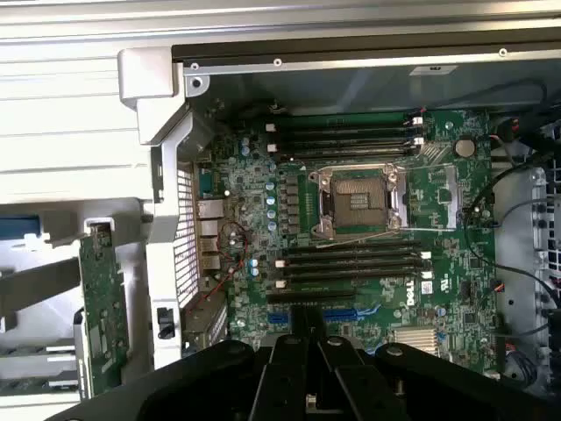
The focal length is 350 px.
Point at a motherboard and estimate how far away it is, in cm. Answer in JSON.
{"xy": [339, 217], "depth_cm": 35.9}
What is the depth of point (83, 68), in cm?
37.3
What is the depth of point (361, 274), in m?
0.360
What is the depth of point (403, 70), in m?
0.230
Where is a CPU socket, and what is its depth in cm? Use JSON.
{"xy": [361, 196], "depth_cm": 35.9}
